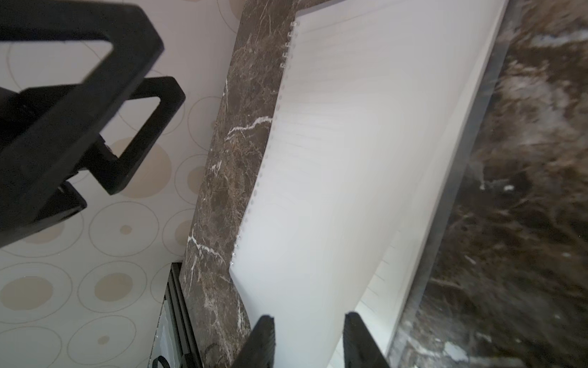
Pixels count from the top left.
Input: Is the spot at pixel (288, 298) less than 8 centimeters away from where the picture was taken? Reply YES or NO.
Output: NO
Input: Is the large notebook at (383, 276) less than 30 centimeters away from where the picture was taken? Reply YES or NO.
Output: YES
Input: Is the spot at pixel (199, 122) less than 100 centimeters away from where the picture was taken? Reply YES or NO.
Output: YES
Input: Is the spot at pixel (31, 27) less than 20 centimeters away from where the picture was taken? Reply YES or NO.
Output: YES
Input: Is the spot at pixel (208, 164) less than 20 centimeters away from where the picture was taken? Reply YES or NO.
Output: NO
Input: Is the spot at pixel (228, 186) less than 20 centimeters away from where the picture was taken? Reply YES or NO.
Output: NO
